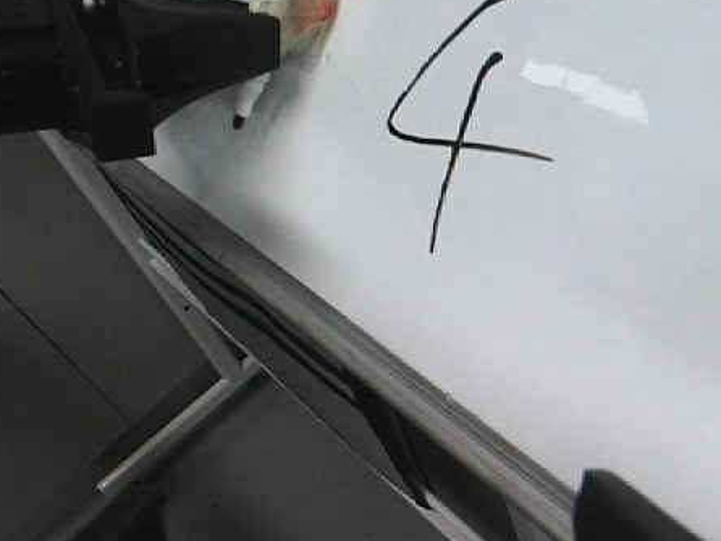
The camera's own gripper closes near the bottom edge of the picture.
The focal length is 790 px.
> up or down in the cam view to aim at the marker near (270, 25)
Up.
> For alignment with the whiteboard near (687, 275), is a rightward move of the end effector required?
Yes.
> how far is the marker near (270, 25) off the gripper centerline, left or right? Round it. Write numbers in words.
Left by four centimetres.
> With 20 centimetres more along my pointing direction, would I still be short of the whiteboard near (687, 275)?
No.
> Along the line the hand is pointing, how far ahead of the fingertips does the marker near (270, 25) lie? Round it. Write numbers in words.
Twenty-five centimetres.
